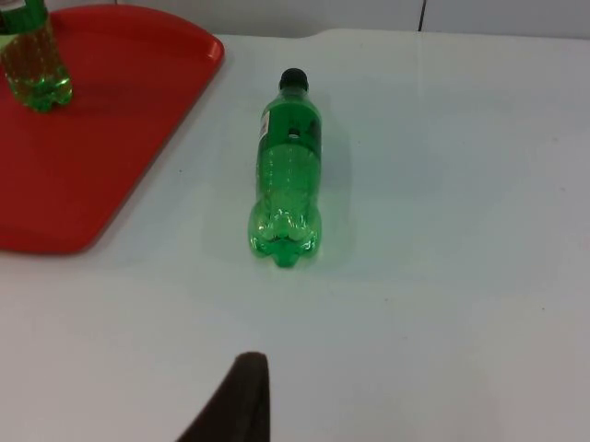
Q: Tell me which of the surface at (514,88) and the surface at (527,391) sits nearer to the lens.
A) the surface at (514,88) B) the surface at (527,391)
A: B) the surface at (527,391)
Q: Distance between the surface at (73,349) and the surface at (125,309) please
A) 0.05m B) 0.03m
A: A) 0.05m
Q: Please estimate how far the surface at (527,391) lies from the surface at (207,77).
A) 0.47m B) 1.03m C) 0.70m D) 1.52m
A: A) 0.47m
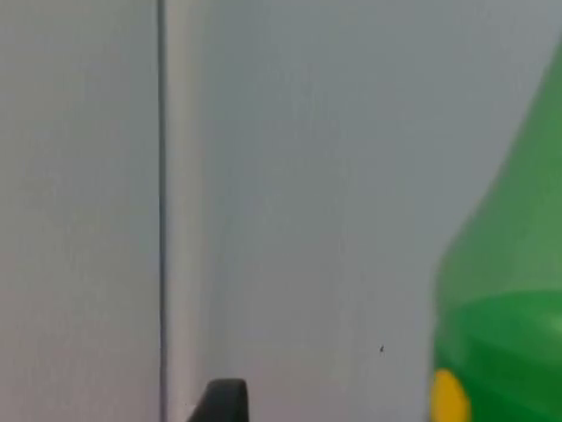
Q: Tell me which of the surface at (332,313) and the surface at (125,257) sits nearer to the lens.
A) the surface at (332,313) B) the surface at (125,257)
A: B) the surface at (125,257)
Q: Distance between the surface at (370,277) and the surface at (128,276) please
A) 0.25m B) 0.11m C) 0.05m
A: B) 0.11m
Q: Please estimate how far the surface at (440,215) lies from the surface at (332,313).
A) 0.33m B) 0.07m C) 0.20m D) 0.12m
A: B) 0.07m
